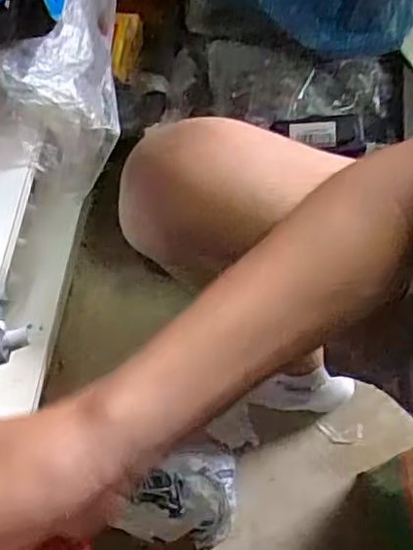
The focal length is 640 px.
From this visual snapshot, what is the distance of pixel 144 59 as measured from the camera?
33.98 inches

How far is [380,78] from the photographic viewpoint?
0.819 meters

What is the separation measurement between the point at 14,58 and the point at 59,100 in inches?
1.90

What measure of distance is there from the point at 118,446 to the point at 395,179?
20.4 cm

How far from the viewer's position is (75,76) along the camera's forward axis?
553 millimetres

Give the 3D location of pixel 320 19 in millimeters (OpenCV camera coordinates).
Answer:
(135, -306, 799)

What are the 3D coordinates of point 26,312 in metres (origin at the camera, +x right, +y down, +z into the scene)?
(-0.222, 0.046, 0.776)

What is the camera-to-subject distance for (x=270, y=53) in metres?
0.834

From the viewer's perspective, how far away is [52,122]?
1.737 feet

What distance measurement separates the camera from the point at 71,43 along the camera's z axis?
0.562 meters

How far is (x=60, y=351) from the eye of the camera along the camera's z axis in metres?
0.858

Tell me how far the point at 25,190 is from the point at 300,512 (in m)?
0.500

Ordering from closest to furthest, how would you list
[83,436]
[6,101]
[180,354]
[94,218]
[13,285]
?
[83,436]
[180,354]
[6,101]
[13,285]
[94,218]

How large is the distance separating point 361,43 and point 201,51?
197mm

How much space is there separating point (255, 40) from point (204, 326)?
0.640 m

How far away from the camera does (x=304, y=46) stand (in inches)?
32.19

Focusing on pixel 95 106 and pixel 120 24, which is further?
pixel 120 24

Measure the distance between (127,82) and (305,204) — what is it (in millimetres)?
519

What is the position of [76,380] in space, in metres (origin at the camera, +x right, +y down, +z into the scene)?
(-0.179, 0.145, 0.864)

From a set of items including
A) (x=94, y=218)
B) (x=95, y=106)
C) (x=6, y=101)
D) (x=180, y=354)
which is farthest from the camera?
(x=94, y=218)

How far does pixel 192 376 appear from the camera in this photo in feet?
0.920

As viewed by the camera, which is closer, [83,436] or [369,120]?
[83,436]

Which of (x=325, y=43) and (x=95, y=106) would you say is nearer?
(x=95, y=106)
